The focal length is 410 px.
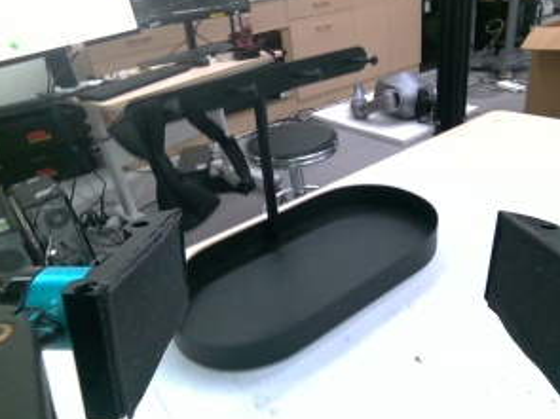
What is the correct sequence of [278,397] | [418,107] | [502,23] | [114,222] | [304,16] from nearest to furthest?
[278,397], [114,222], [418,107], [304,16], [502,23]

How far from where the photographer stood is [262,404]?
295 mm

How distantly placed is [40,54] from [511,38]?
338.3 cm

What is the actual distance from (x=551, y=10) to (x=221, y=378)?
4273mm

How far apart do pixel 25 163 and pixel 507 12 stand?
3.671 metres

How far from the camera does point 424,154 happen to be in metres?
0.667

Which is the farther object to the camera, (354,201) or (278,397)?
(354,201)

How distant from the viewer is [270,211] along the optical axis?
0.445 m

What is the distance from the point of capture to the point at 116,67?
2.306m

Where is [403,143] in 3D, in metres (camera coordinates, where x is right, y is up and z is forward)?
(0.694, 0.372, 2.292)

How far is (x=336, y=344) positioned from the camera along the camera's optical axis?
0.333 m

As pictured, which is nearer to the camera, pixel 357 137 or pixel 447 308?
pixel 447 308

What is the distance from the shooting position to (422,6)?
3379 millimetres

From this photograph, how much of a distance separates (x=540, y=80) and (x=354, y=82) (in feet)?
4.793

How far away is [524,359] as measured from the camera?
0.951ft

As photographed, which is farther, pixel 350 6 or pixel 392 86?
pixel 350 6

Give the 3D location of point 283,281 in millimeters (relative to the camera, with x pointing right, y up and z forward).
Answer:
(4, -72, 412)

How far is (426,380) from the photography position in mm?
290

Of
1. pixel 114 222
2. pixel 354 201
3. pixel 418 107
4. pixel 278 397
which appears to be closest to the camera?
pixel 278 397

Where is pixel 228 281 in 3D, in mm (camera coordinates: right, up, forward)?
(-52, -74, 425)

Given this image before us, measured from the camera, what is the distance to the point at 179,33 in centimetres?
244.4

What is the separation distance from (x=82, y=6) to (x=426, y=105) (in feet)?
5.935

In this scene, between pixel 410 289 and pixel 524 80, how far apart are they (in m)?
3.231
